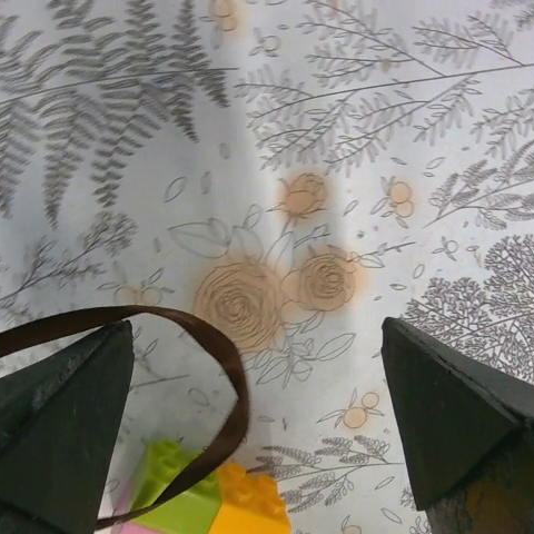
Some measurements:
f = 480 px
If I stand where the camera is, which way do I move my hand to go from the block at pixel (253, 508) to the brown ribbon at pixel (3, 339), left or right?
Left
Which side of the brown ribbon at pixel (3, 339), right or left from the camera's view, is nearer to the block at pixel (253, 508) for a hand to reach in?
Right
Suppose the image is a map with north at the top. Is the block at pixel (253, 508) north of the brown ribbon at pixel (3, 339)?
No
